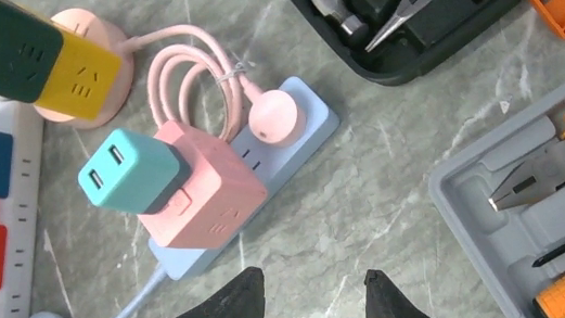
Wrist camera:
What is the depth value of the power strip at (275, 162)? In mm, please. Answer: Estimated at 328 mm.
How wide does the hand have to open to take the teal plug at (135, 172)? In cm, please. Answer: Approximately 4.8 cm.
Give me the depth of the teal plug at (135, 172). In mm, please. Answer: Close to 245 mm.
